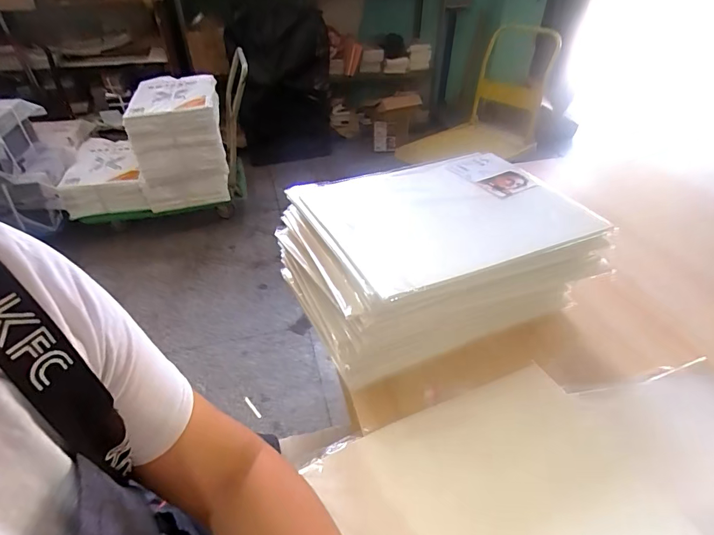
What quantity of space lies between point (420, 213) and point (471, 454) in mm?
338

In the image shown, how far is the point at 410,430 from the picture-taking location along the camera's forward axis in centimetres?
53.1

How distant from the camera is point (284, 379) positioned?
1551mm

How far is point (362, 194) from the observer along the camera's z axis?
0.64 metres

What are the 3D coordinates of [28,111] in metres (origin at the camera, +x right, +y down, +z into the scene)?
(-1.314, -0.623, 1.652)

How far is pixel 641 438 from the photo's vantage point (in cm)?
49.0

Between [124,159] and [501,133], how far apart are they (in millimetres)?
2133

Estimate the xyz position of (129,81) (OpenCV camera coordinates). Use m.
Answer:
(-1.125, -0.920, 2.043)

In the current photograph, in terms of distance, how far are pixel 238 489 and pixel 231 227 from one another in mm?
1894

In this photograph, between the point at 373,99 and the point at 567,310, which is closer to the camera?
the point at 567,310

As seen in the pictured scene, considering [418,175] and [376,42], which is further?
[376,42]

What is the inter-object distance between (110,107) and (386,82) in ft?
4.98

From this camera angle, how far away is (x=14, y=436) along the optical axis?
18.3 centimetres

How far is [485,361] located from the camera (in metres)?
0.58

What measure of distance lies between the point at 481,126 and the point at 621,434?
2471mm

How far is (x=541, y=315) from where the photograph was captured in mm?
620

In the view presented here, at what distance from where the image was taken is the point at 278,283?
1.89m

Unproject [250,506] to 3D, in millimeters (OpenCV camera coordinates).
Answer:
(-86, 193, 333)

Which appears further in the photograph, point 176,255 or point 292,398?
point 176,255

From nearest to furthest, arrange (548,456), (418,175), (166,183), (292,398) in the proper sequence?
(548,456), (418,175), (292,398), (166,183)

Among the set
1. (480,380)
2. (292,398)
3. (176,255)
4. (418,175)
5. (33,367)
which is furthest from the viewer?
(176,255)

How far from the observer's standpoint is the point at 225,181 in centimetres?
195.8

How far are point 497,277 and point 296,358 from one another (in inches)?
48.26
